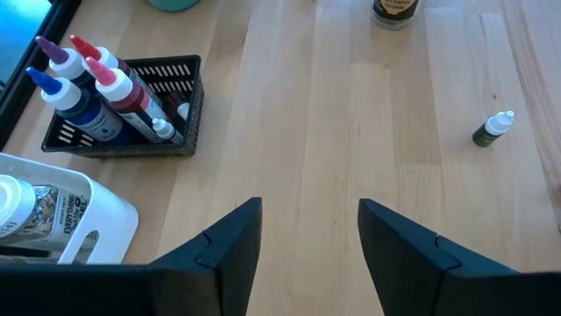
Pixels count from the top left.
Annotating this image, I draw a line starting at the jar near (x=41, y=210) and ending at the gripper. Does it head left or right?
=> right
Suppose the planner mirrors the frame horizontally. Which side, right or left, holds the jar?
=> right
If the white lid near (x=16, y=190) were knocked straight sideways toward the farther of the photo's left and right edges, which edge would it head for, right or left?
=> right
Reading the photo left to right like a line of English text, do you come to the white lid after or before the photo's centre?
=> before
